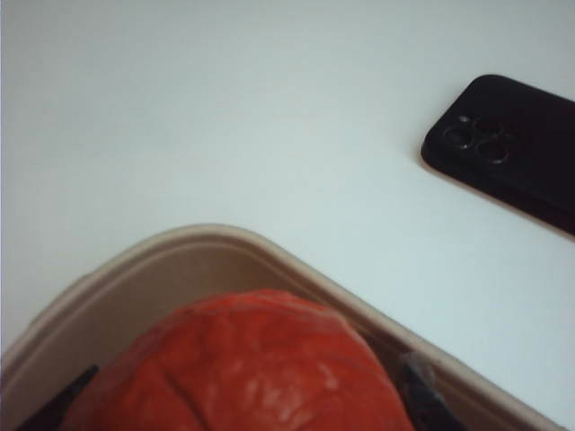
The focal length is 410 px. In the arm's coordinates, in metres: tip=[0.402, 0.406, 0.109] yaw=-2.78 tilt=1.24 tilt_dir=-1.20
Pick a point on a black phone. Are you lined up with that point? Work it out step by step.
Black phone: at (504, 139)
Spot straight below the gripper: (254, 372)
Gap right in the image ≈ 0.115 m
Gap up in the image ≈ 0.136 m
Image right, in the arm's axes = (cos(yaw), sin(yaw)) = (cos(-2.78), sin(-2.78)) = (-0.935, -0.354)
Image up, in the arm's axes = (-sin(yaw), cos(yaw)) = (0.354, -0.935)
Move = gap right × image right + gap up × image up = 0.115 × (-0.935, -0.354) + 0.136 × (0.354, -0.935) = (-0.059, -0.168) m
Goal = tip + move = (0.402, 0.406) + (-0.059, -0.168) = (0.343, 0.238) m
Length of the move = √((-0.059)² + (-0.168)²) = 0.178 m
Lined up (within 0.02 m)? 0.178 ≥ 0.02, so no
